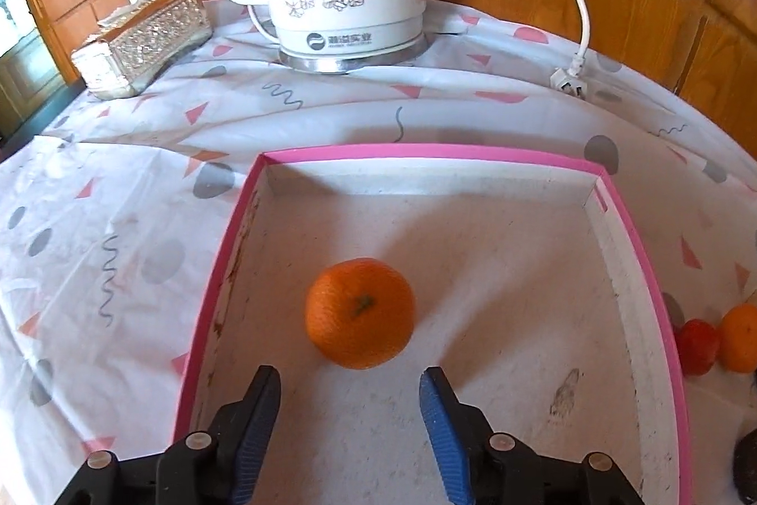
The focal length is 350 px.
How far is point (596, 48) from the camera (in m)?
0.231
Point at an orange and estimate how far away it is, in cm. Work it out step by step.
Position in the image: (358, 311)
Edges: (359, 258), (359, 369)
Apparent span = 369 - 258 = 111 px
True span ~ 3.7 cm
Distance = focal length * true span / apparent span = 350 * 3.7 / 111 = 11.7 cm
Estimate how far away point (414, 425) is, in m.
0.117
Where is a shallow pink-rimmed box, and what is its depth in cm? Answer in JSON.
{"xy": [521, 257], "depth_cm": 14.7}
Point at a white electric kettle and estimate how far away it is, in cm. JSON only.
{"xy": [340, 12], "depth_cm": 21.1}
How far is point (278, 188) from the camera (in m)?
0.171
